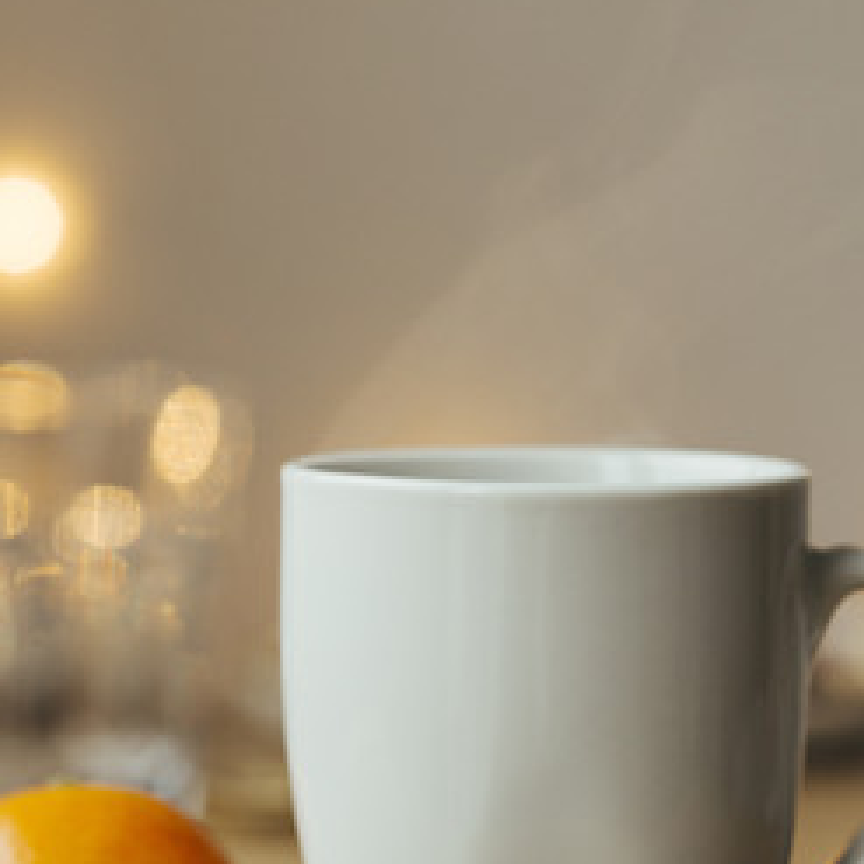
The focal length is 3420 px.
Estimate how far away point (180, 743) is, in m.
0.817
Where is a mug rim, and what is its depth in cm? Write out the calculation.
Location: (554, 470)
Edges: (281, 470), (806, 470)
Apparent size = 806 - 281 = 525 px
True size ~ 8.5 cm
Depth = focal length * true size / apparent size = 3420 * 8.5 / 525 = 55.4 cm
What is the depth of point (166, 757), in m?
0.809
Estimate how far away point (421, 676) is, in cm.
49.9
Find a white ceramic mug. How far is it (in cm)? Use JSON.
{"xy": [564, 778], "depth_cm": 49.9}
